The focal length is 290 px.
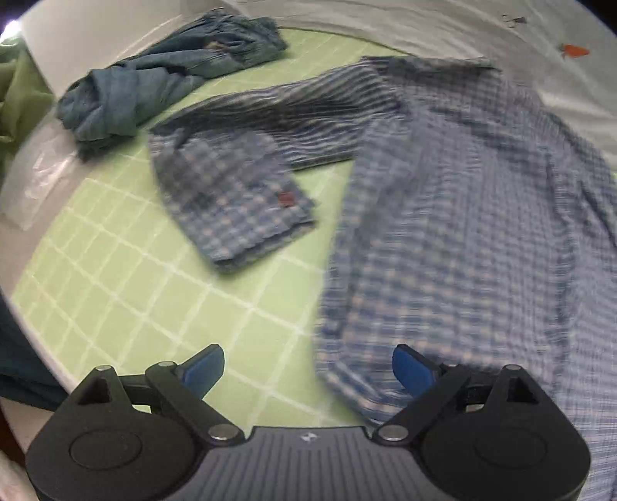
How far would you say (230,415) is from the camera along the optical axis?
183 millimetres

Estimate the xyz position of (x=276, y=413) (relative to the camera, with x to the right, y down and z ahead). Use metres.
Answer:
(-0.021, 0.087, 0.184)

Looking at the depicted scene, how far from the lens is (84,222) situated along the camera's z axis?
251 mm

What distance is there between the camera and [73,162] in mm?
293

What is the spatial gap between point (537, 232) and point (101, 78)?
0.559 metres

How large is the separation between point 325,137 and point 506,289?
23.2 centimetres

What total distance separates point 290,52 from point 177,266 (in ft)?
1.376

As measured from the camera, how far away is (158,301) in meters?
0.215

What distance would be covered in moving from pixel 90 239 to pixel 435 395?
1.065 ft

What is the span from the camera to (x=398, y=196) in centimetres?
24.8

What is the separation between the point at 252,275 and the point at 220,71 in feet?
1.115

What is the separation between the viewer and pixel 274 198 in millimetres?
237

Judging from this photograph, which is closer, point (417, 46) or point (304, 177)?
point (304, 177)

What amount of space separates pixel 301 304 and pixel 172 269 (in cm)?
11.3

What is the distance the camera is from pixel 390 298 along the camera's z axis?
0.206m

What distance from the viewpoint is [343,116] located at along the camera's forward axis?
0.289 m

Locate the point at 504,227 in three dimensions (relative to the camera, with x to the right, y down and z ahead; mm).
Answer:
(202, -59, 245)

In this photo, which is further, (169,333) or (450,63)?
(450,63)

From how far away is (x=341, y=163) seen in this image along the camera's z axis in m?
0.270

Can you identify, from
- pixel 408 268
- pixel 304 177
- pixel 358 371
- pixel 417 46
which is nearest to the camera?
pixel 358 371

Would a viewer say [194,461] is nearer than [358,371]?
Yes

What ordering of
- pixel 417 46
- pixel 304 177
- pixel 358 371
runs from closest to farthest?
pixel 358 371
pixel 304 177
pixel 417 46

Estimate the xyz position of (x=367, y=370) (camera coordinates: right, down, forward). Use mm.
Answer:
(40, 57, 187)
